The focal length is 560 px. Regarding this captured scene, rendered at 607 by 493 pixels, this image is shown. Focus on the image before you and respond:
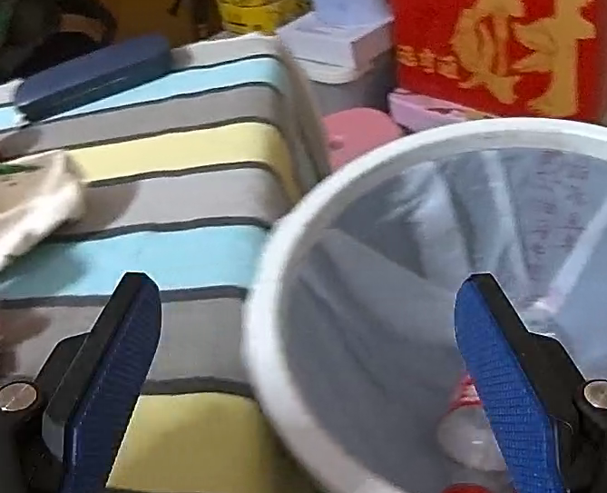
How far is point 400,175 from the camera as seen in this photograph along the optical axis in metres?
0.306

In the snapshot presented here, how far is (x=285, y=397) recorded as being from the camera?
0.204 meters

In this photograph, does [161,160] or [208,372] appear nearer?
[208,372]

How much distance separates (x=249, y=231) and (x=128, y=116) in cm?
18.2

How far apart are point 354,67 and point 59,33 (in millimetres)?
554

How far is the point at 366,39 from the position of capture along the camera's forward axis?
0.940 metres

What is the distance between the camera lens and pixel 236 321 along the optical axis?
9.49 inches

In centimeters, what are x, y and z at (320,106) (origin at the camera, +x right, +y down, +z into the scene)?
(3.2, -26.0, 102.0)

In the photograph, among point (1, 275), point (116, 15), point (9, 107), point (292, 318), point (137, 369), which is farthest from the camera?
point (116, 15)

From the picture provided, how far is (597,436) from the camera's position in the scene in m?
0.071

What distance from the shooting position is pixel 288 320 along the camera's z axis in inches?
9.40

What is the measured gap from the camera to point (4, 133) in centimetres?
42.4

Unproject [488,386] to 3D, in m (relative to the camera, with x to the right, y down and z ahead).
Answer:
(0.034, 0.027, 0.099)

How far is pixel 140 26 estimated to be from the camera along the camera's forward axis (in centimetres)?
109.5

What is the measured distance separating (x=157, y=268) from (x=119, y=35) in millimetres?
966

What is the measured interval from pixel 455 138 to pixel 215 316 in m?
0.165

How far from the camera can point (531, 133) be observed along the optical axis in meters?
0.296

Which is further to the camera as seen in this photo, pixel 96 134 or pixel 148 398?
pixel 96 134

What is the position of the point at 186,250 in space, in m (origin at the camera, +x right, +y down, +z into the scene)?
(-0.059, 0.003, 0.280)

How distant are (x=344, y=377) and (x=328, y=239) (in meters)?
0.070

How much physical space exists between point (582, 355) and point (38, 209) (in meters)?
0.338

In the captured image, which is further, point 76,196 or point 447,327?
point 447,327

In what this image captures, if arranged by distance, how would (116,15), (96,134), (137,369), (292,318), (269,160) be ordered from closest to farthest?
(137,369) < (292,318) < (269,160) < (96,134) < (116,15)
